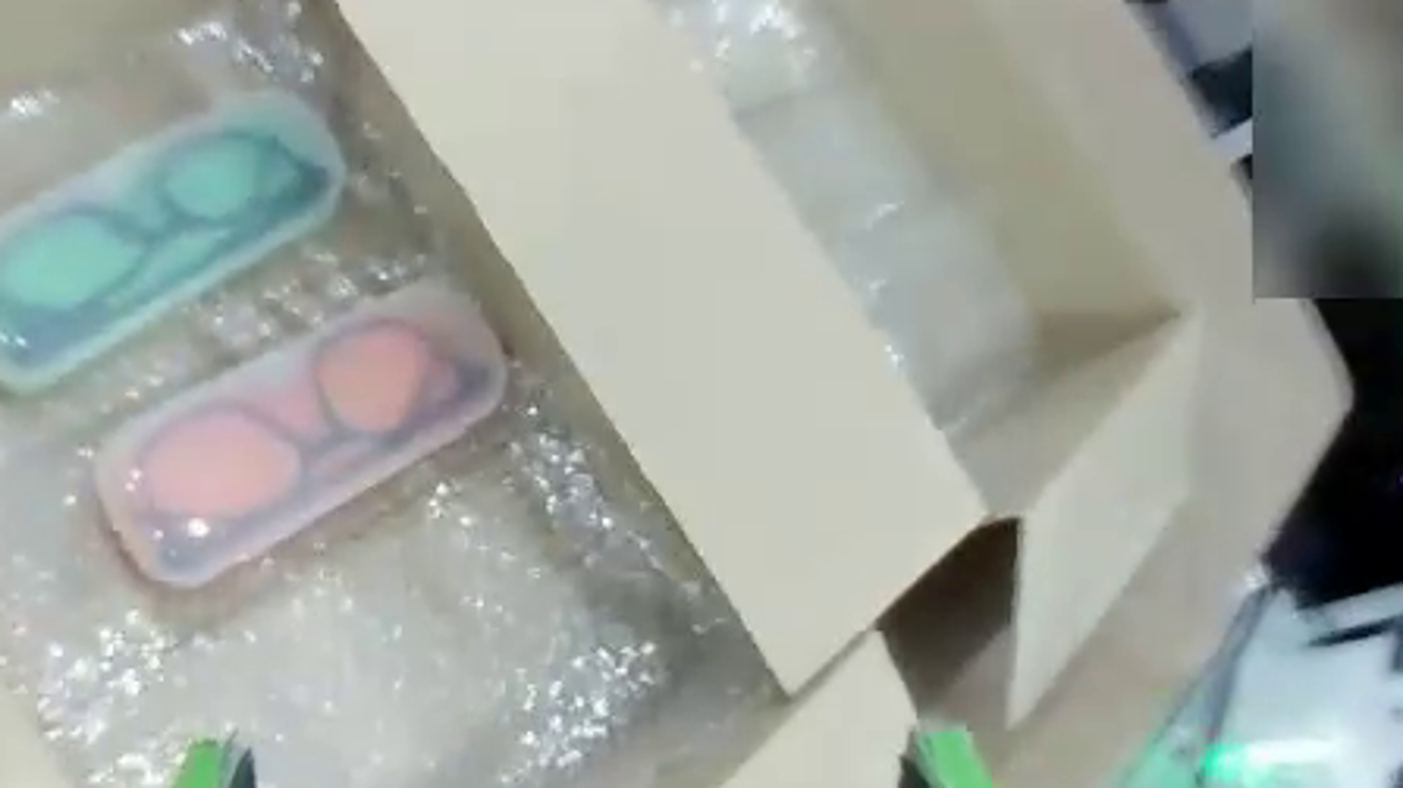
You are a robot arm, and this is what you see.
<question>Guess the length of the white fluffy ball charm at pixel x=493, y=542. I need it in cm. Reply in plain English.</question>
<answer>This image doesn't seem to have a white fluffy ball charm in it.</answer>
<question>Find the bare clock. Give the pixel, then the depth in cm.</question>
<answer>I can't tell, because I don't see any bare clock.</answer>
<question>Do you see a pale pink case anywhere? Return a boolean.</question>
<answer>True</answer>
